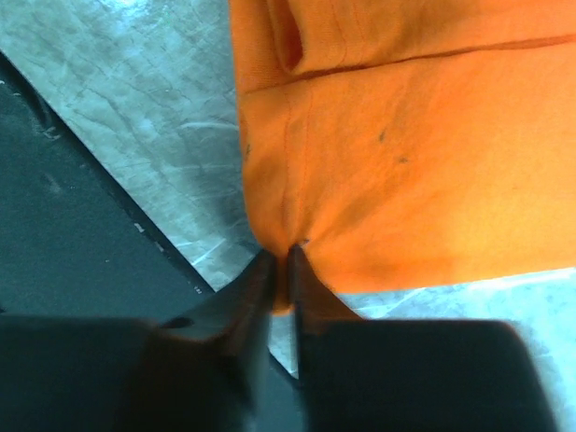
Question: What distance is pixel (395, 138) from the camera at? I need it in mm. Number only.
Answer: 126

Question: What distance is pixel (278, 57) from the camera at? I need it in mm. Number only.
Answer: 108

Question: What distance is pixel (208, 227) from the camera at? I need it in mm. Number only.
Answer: 140

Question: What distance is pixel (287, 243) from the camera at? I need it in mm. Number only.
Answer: 139

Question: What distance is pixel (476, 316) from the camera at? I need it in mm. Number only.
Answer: 196

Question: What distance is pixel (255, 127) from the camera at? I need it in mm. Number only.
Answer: 117

